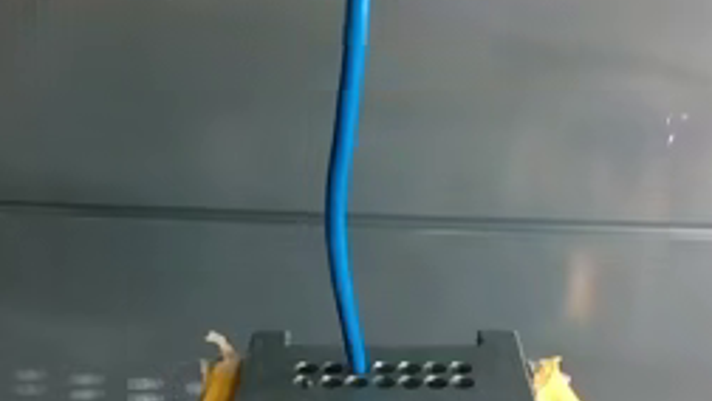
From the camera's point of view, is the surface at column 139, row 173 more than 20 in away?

no

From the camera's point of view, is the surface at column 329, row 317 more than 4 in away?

yes

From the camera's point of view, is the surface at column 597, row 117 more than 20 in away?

no

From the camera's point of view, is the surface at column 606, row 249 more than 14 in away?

no

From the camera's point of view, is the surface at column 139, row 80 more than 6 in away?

yes

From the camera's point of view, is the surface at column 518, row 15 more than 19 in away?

no

